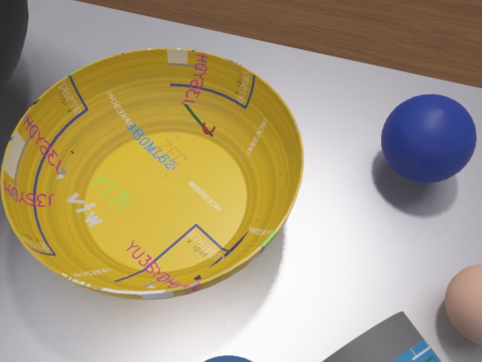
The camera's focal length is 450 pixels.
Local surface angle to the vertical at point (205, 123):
46°
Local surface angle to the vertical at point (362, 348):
77°
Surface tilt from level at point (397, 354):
9°
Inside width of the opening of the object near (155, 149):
16.2cm
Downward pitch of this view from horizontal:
57°
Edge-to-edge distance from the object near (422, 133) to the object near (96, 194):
6.2cm
